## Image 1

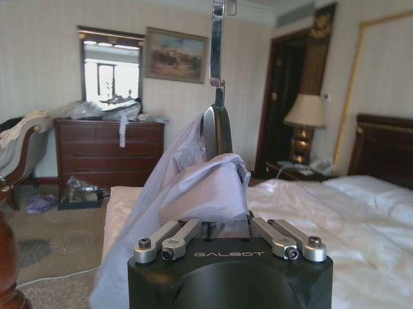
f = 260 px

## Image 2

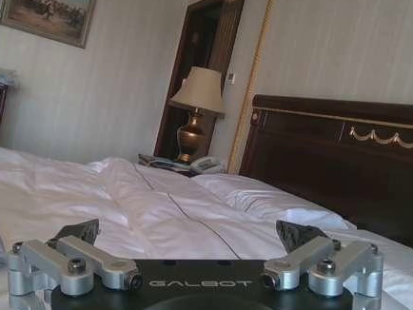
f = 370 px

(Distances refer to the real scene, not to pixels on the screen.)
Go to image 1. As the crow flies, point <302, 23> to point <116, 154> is 2.72 metres.
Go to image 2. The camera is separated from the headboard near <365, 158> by 1.71 metres.
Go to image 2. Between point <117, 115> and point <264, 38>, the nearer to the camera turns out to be point <264, 38>.
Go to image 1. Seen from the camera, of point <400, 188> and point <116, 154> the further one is point <116, 154>.
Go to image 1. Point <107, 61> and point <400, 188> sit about 3.23 metres from each other.
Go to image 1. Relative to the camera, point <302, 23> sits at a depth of 3.06 metres.
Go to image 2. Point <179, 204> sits 1.23 metres from the camera.
